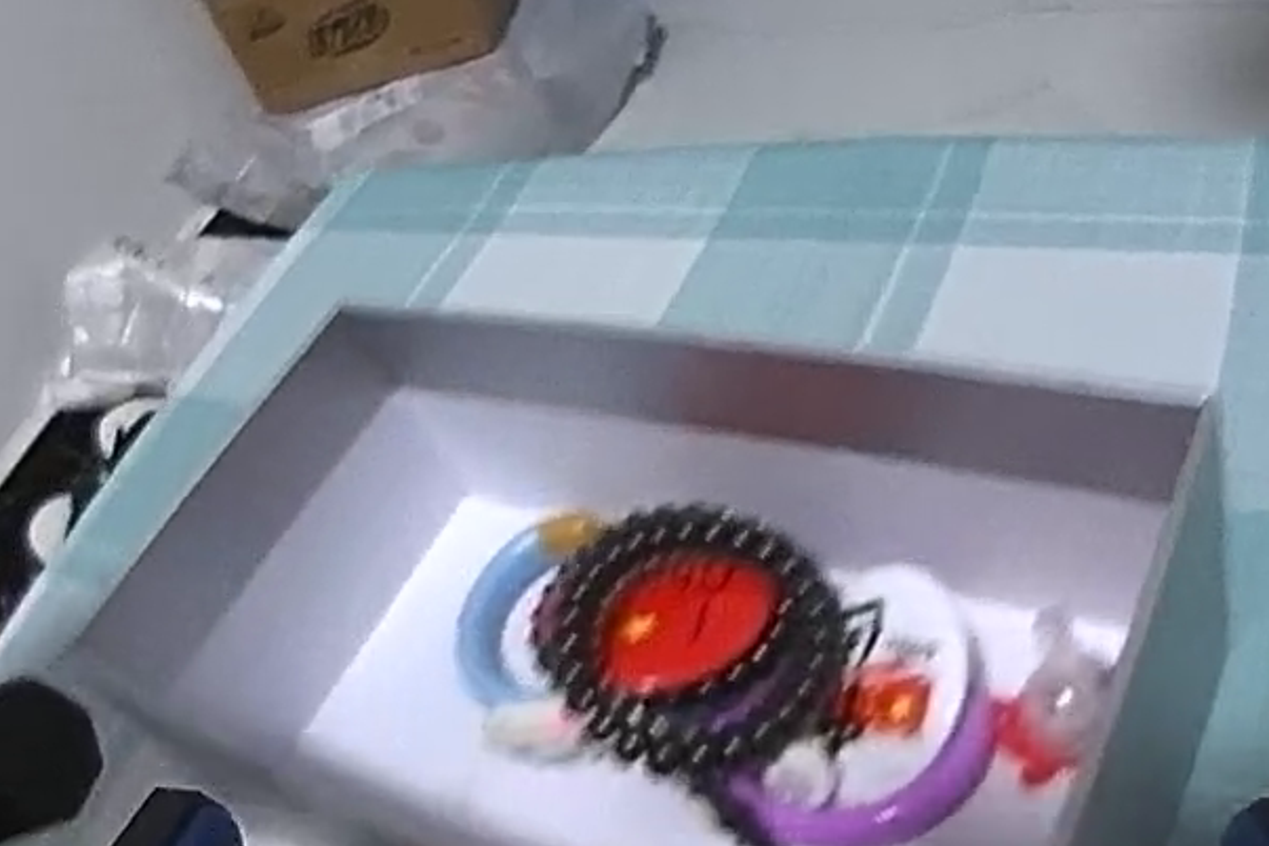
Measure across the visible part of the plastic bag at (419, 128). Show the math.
Real size ≈ 44.3 cm
Endpoints: (242, 213), (650, 19)
Size in the image = √((650 - 242)² + (213 - 19)²) = 452 px
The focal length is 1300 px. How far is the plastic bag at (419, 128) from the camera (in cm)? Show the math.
Distance from the camera = focal length × real size / size in the image = 1300 × 44.3 / 452 = 127.4 cm
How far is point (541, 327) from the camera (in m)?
0.236
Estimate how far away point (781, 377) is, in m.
0.214
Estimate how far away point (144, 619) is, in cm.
22.7
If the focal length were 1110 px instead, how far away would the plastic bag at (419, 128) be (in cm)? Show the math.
Distance from the camera = focal length × real size / size in the image = 1110 × 44.3 / 452 = 108.8 cm
